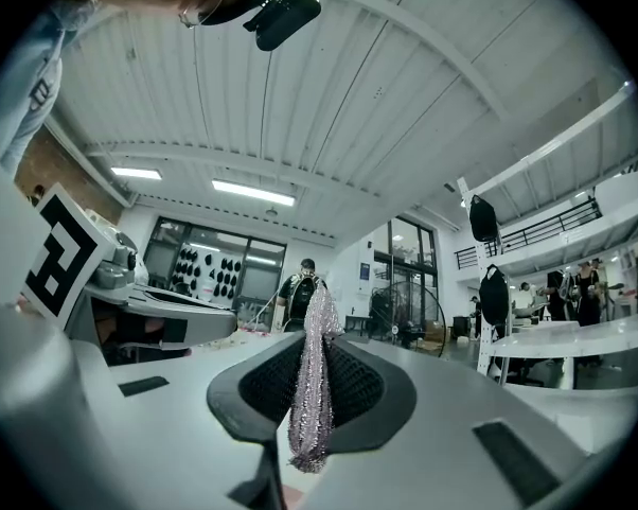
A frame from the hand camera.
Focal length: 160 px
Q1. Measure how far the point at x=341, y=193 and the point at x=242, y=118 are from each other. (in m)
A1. About 1.56 metres.

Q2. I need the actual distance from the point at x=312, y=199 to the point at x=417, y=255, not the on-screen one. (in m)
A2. 4.81 metres

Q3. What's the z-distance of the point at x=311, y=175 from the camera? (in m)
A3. Somewhere near 2.05 metres.

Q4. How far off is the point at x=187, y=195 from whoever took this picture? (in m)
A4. Close to 2.75 metres.

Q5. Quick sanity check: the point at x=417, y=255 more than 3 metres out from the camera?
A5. yes

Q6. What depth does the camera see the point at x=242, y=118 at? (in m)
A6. Maybe 1.31 metres.

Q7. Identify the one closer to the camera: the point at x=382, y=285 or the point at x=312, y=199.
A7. The point at x=312, y=199 is closer.

